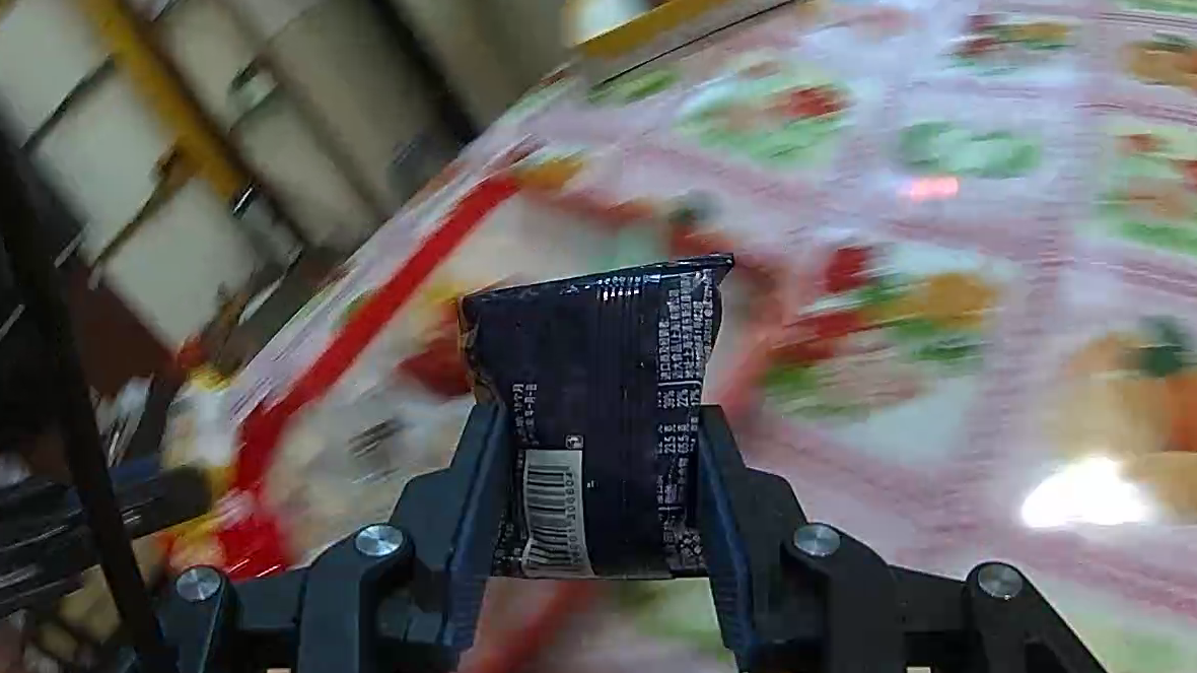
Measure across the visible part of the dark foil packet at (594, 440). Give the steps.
Real size ≈ 6.0 cm
Opposite edges: (594, 274), (594, 577)
Apparent size = 577 - 274 = 303 px
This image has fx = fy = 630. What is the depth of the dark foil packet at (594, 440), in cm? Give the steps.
Depth = focal length · real size / apparent size = 630 · 6.0 / 303 = 12.5 cm
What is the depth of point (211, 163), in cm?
175.1
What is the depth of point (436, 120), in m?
2.089
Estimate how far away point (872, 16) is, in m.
0.390
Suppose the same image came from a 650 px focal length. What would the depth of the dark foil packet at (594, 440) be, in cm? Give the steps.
Depth = focal length · real size / apparent size = 650 · 6.0 / 303 = 12.9 cm
